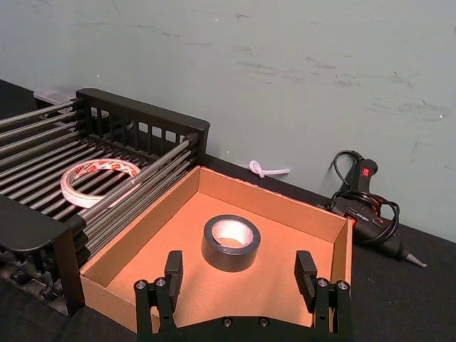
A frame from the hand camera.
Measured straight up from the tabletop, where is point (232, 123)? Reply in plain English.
Its height is 6.4 centimeters.
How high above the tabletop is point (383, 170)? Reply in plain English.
Its height is 6.4 centimeters.
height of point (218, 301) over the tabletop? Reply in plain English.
Its height is 0.0 centimeters.
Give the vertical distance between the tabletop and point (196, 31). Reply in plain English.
Its height is 18.8 centimeters.
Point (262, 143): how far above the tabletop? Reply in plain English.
Its height is 4.7 centimeters.
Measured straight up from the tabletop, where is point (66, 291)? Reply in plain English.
It's 3.2 centimeters up.
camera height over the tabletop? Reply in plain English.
The camera is at 22.7 centimeters.
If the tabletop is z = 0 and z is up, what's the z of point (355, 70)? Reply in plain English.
It's 18.1 centimeters up.
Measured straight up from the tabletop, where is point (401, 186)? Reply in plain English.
It's 5.0 centimeters up.
